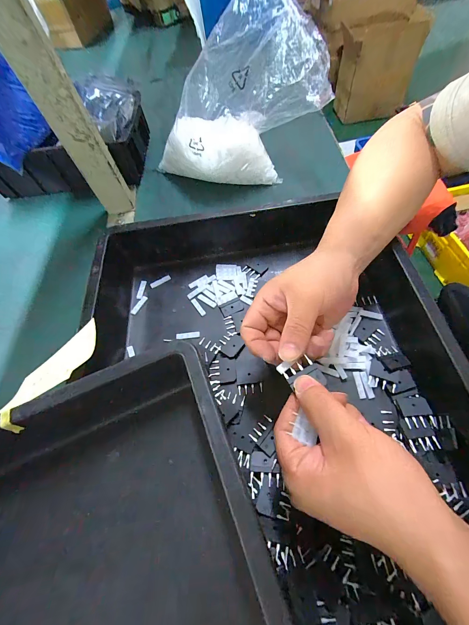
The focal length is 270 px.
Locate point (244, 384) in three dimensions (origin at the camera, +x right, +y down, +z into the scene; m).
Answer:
(0.014, 0.083, 0.315)

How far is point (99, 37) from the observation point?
4.031ft

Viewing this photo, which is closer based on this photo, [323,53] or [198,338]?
[198,338]

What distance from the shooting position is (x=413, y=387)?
280 mm

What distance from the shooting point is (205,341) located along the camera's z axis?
1.145 ft

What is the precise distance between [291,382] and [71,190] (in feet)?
1.95

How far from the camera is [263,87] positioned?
0.37 meters

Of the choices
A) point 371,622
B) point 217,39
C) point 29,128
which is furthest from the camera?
point 29,128

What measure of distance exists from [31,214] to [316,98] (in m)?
0.55

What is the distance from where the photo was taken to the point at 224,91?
38.0cm

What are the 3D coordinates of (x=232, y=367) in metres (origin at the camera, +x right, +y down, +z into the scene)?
(0.001, 0.066, 0.326)

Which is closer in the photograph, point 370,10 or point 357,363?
point 357,363

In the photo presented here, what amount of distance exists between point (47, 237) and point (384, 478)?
1.920ft

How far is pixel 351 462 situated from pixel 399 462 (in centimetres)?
2.9

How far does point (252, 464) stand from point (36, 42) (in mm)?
515

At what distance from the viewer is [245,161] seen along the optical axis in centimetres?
45.5

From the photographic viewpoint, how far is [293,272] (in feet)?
0.80

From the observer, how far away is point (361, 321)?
32.6cm

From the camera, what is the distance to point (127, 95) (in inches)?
19.89

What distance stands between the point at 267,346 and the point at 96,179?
1.357ft

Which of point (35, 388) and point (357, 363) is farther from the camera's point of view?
point (357, 363)

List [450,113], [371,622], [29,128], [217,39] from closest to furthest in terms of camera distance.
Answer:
[371,622]
[450,113]
[217,39]
[29,128]

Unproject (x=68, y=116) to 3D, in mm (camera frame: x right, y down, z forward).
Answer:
(-219, -264, 381)
